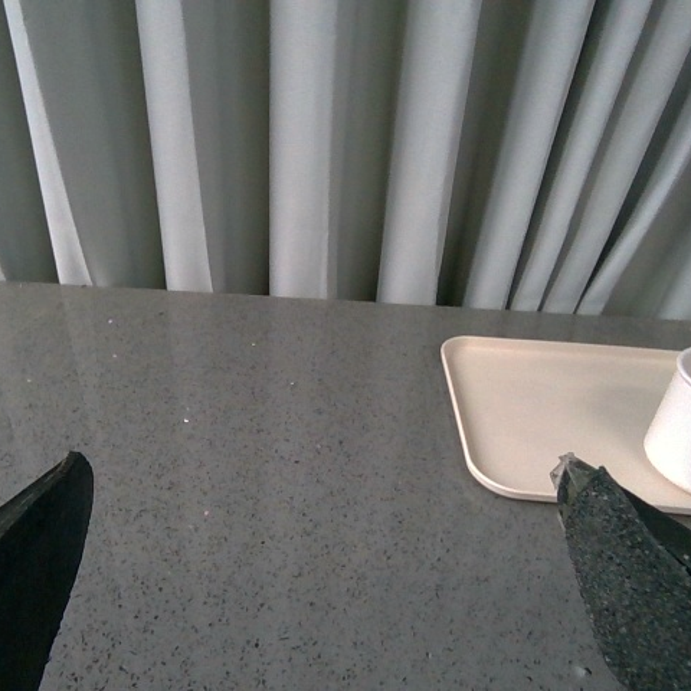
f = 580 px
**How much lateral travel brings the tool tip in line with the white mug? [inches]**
Right: 11.1 inches

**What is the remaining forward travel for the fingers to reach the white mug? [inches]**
9.2 inches

